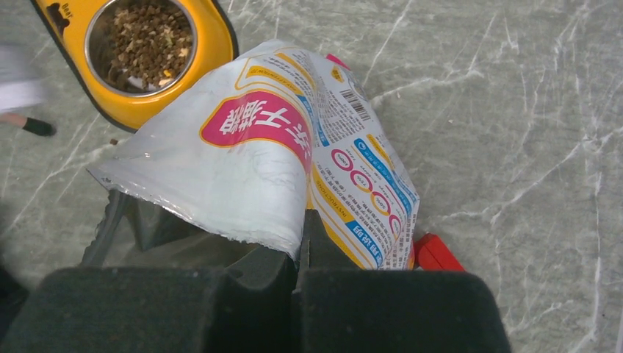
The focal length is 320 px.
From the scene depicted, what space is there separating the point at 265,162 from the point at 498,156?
0.39 m

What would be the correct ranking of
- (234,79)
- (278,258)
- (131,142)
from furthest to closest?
(234,79), (131,142), (278,258)

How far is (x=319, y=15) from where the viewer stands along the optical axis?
442 mm

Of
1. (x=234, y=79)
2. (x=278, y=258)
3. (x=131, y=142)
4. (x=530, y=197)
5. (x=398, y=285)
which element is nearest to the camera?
(x=398, y=285)

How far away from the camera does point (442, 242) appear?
40.9 centimetres

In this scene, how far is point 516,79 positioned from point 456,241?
0.23 metres

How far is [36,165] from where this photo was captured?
42.4 cm

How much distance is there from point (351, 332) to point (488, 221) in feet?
1.45

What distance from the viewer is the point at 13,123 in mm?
397

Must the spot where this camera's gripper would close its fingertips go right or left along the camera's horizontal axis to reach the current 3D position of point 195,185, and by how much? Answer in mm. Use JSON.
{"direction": "left", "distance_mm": 48}

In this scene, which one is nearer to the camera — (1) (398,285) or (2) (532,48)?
(1) (398,285)

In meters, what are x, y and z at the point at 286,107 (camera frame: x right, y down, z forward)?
(-0.015, -0.033, 0.158)

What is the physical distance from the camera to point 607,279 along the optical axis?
0.40 m

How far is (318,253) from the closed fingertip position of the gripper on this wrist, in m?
0.06

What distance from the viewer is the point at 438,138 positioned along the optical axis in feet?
1.39

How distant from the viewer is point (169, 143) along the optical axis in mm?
161

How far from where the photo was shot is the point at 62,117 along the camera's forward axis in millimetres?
430

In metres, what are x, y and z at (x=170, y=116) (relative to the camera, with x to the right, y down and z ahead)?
(-0.081, -0.032, 0.175)

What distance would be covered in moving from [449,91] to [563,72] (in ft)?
0.52

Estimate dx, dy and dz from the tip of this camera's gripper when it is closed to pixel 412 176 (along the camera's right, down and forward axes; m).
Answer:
(0.130, -0.016, 0.268)

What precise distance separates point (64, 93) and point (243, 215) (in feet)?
1.53

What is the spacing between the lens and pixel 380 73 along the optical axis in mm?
433

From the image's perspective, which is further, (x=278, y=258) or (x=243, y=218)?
(x=243, y=218)

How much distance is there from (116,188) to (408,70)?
38.7 centimetres

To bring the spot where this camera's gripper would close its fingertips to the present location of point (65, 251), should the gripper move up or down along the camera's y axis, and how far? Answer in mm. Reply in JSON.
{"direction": "down", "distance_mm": 82}

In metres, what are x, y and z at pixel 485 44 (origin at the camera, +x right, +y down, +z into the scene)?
(0.232, -0.180, 0.436)

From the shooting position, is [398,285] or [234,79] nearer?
[398,285]
